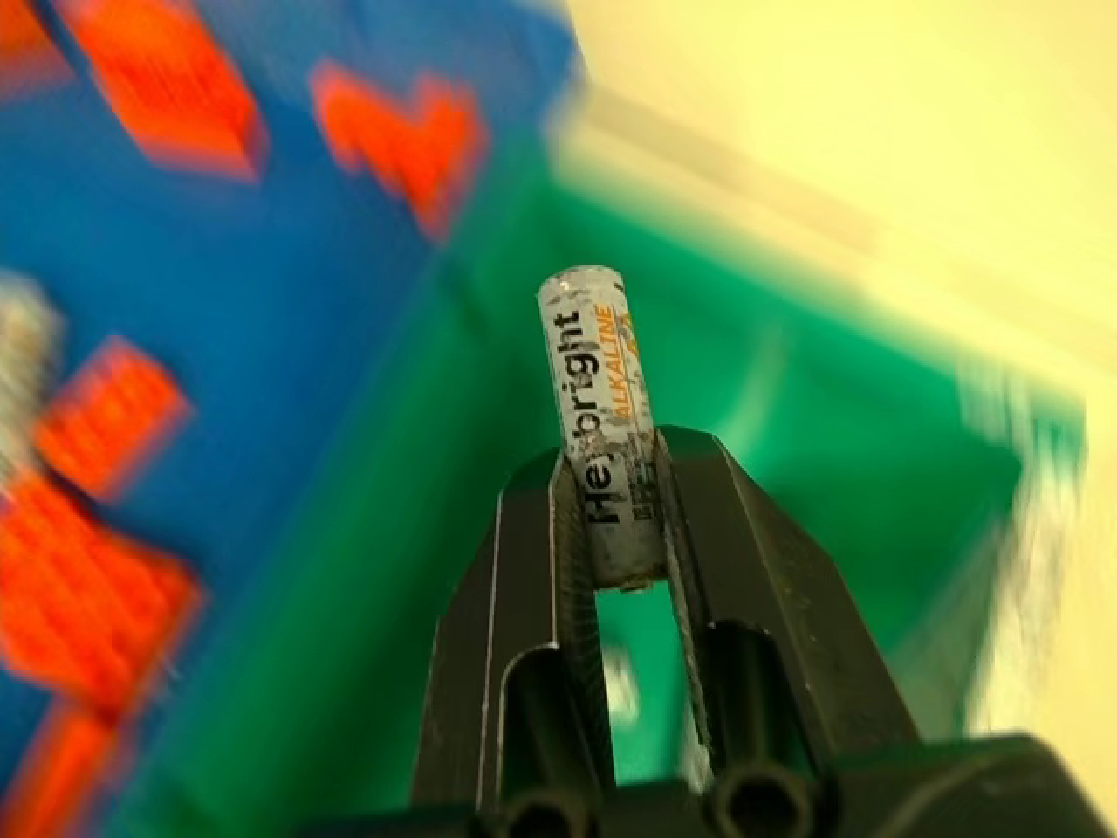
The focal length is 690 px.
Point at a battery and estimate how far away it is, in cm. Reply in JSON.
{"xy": [603, 400], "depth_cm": 9.6}
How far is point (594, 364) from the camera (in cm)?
9.7
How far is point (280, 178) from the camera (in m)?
0.198
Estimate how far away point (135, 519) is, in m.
0.166
